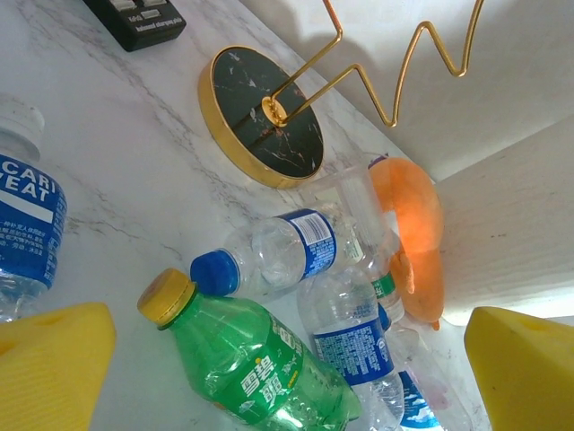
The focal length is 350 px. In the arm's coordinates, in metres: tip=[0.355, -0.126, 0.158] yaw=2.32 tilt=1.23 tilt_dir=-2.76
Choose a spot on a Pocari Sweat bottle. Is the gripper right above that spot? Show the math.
Pocari Sweat bottle: pixel (32, 201)
Spot straight below the gripper: (94, 373)
Gap right in the picture: about -0.061 m
Gap up in the picture: about 0.052 m
Picture right, in the arm's axes = (cos(yaw), sin(yaw)) = (cos(2.32), sin(2.32)) = (-0.681, 0.732)
Picture up, in the arm's axes = (-sin(yaw), cos(yaw)) = (-0.732, -0.681)
Move = gap right * picture right + gap up * picture up = -0.061 * (-0.681, 0.732) + 0.052 * (-0.732, -0.681) = (0.003, -0.080) m
New position = tip + move = (0.355, -0.126) + (0.003, -0.080) = (0.358, -0.206) m
Distance to move = sqrt(0.003^2 + (-0.080)^2) = 0.080 m
Lined up (within 0.02 m)? 0.080 >= 0.02, so no
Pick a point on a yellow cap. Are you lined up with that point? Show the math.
Yellow cap: pixel (168, 294)
Spot straight below the gripper: (94, 373)
Gap right in the picture: about 0.011 m
Gap up in the picture: about 0.036 m
Picture right, in the arm's axes = (cos(yaw), sin(yaw)) = (cos(2.32), sin(2.32)) = (-0.681, 0.732)
Picture up, in the arm's axes = (-sin(yaw), cos(yaw)) = (-0.732, -0.681)
Move = gap right * picture right + gap up * picture up = 0.011 * (-0.681, 0.732) + 0.036 * (-0.732, -0.681) = (-0.034, -0.016) m
New position = tip + move = (0.355, -0.126) + (-0.034, -0.016) = (0.321, -0.142) m
Distance to move = sqrt((-0.034)^2 + (-0.016)^2) = 0.038 m
Lined up (within 0.02 m)? 0.038 >= 0.02, so no
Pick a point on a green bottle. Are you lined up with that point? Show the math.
Green bottle: pixel (246, 363)
Spot straight below the gripper: (94, 373)
Gap right in the picture: about 0.060 m
Gap up in the picture: about 0.007 m
Picture right, in the arm's axes = (cos(yaw), sin(yaw)) = (cos(2.32), sin(2.32)) = (-0.681, 0.732)
Picture up, in the arm's axes = (-sin(yaw), cos(yaw)) = (-0.732, -0.681)
Move = gap right * picture right + gap up * picture up = 0.060 * (-0.681, 0.732) + 0.007 * (-0.732, -0.681) = (-0.046, 0.039) m
New position = tip + move = (0.355, -0.126) + (-0.046, 0.039) = (0.309, -0.087) m
Distance to move = sqrt((-0.046)^2 + 0.039^2) = 0.060 m
Lined up (within 0.02 m)? 0.060 >= 0.02, so no
